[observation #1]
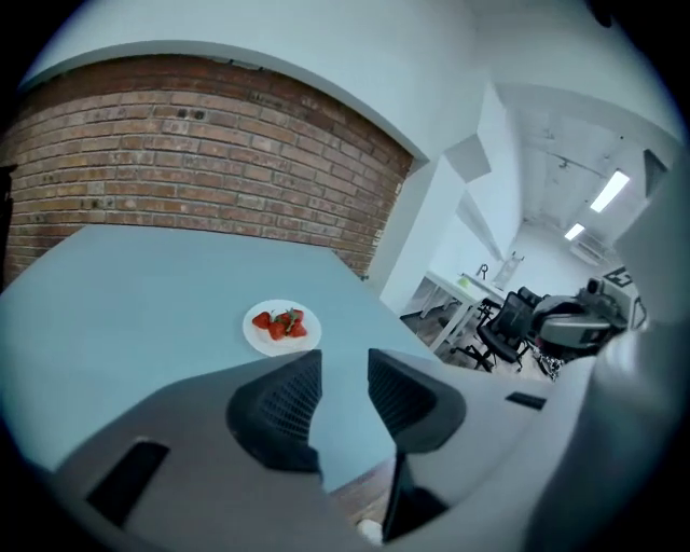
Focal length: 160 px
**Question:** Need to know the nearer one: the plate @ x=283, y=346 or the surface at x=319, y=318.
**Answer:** the plate @ x=283, y=346

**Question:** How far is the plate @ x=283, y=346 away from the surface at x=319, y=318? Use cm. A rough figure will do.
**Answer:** 12cm

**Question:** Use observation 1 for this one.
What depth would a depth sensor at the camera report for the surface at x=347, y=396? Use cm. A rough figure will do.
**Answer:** 23cm

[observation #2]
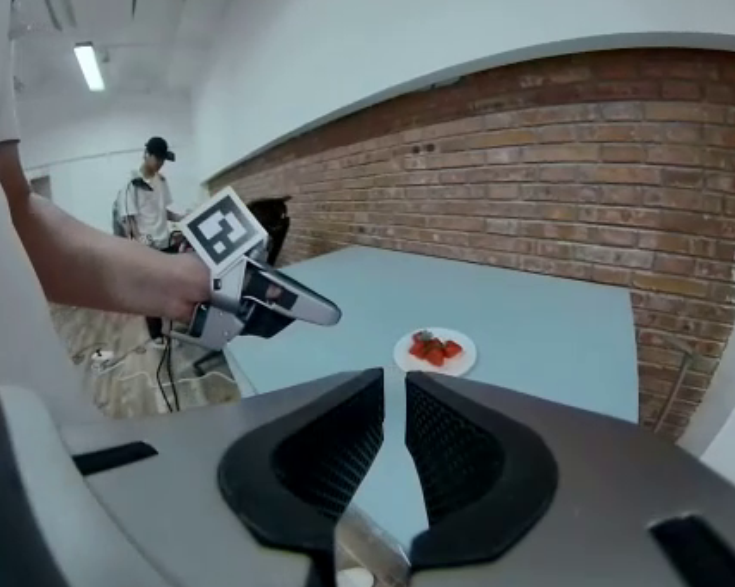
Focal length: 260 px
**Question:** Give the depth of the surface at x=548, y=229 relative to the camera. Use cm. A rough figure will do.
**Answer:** 65cm

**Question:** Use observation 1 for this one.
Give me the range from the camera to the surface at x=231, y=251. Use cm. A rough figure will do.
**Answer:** 47cm

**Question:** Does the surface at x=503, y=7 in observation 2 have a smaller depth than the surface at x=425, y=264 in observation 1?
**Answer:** yes

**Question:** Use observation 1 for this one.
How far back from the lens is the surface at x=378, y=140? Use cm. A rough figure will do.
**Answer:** 67cm

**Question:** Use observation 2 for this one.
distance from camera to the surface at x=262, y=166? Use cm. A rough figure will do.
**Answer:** 191cm

